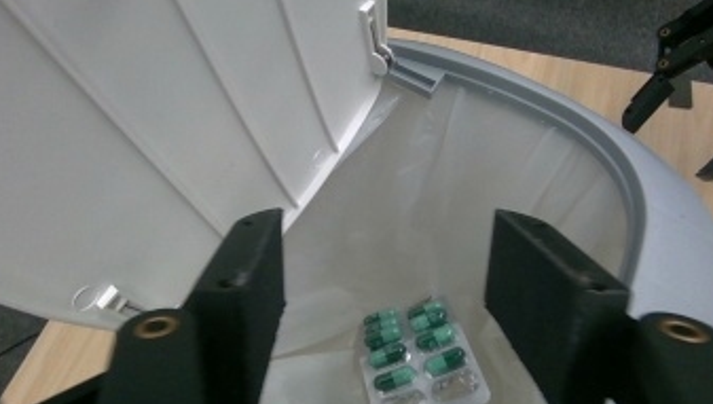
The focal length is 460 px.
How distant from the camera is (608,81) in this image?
0.498 metres

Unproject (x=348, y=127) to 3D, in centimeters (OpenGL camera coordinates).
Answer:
(-0.4, 3.5, -21.7)

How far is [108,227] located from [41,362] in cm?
38.8

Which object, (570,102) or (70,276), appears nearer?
(70,276)

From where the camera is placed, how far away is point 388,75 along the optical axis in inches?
8.34

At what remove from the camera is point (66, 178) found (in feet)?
0.372

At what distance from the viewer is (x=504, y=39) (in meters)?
1.457

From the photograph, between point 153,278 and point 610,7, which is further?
point 610,7

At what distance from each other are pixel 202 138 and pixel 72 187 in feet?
0.140

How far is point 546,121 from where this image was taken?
0.195 metres

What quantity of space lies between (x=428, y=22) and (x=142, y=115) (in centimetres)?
154.1

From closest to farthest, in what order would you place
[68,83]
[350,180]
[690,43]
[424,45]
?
[68,83] → [424,45] → [350,180] → [690,43]

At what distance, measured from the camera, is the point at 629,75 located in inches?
19.66

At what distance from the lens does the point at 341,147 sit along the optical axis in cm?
21.6

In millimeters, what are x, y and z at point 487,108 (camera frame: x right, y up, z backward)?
(58, 41, -206)

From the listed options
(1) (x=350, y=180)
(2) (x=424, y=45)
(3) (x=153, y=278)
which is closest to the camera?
(3) (x=153, y=278)

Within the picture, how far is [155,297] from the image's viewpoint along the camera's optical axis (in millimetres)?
158

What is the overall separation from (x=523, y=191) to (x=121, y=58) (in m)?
0.177

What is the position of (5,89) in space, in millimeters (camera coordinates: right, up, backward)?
(-73, 23, -93)

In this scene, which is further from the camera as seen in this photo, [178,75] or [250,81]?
[250,81]

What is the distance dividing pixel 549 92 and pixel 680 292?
9.0 centimetres

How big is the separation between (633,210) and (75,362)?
45.8 cm

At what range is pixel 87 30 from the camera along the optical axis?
0.103m
